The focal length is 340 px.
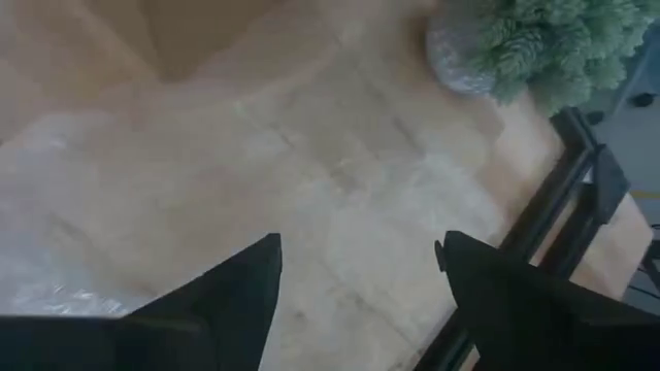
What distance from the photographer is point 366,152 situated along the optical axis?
0.866ft

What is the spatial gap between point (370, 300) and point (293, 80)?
181 mm

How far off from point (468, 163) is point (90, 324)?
12.09 inches

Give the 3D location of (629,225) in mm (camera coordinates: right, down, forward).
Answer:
(321, 41, 356)

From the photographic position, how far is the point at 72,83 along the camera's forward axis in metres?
0.20

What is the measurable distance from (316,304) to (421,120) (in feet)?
0.57

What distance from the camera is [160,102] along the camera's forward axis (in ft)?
0.70

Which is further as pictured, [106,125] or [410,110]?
[410,110]

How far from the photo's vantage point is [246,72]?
0.757 feet

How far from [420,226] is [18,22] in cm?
29.9

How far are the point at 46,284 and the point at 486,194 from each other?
1.095 feet

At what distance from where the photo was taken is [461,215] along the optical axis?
0.30 meters

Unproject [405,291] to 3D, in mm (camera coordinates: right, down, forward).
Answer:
(63, 88, 281)

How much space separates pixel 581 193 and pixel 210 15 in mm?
372

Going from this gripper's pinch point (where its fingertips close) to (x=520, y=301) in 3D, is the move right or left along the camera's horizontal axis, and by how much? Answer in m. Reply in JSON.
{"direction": "right", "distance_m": 0.029}

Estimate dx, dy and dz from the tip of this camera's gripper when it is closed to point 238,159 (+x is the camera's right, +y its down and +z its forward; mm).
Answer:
(-74, -38, 122)

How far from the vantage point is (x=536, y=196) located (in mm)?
327

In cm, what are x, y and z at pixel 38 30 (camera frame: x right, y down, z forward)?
(-16.8, -9.0, 19.0)

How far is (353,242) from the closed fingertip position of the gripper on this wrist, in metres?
0.16

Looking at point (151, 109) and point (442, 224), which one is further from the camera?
point (442, 224)

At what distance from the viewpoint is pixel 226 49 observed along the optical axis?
0.23m

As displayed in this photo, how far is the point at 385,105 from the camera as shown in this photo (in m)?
0.27

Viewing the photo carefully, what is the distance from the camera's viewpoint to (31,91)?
18.9 cm

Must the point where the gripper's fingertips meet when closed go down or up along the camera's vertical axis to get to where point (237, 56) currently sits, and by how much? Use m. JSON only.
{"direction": "up", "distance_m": 0.108}
